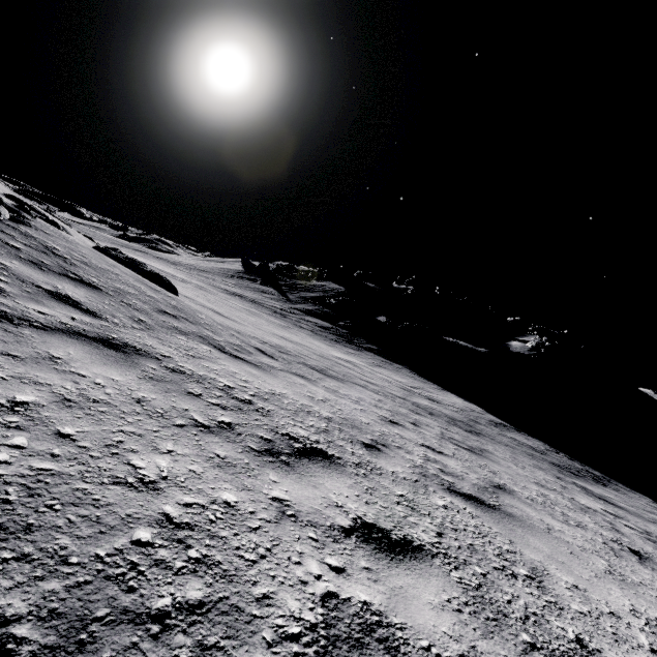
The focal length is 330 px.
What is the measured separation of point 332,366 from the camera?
12823 millimetres

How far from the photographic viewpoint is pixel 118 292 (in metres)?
5.29

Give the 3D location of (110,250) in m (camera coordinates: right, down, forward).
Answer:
(-5.25, -1.85, 7.97)

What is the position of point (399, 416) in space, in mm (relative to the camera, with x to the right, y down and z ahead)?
(1762, 2184, 8150)

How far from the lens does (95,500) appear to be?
1407 mm

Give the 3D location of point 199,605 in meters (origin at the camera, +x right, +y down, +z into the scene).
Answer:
(-0.47, 1.00, 1.19)

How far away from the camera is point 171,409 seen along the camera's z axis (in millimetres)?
2549

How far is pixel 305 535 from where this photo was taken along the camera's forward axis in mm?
1862

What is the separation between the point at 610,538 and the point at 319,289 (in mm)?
45024

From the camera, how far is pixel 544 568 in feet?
9.70

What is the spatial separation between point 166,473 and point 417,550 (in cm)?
173

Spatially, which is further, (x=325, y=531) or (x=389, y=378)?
(x=389, y=378)

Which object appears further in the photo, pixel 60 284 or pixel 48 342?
pixel 60 284

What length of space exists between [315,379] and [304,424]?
12.8ft

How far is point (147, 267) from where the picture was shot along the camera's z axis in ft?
27.3

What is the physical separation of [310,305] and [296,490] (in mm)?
37086

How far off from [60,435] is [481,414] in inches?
893

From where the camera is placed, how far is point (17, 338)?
244cm

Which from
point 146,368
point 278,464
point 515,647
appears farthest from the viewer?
point 146,368

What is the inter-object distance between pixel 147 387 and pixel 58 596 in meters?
1.86

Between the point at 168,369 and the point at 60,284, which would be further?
the point at 60,284

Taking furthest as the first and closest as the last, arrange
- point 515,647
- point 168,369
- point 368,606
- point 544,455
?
point 544,455 → point 168,369 → point 515,647 → point 368,606

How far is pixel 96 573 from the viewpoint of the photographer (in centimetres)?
112
